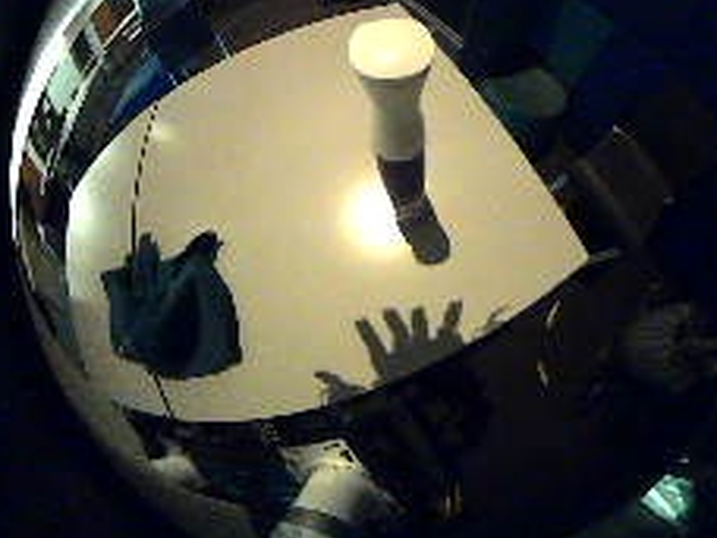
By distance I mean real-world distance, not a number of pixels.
Q: For the log: distance between pixel (x=536, y=105) and pixel (x=476, y=64)?
A: 0.397 metres.
Q: what's the real distance pixel (x=586, y=278) to pixel (x=564, y=55)
A: 1.303 metres.
Q: depth check: pixel (x=319, y=136) beyond pixel (x=586, y=278)? Return a boolean.
A: False
Q: What distance is pixel (x=476, y=64) from the camera at?
A: 0.771 metres.
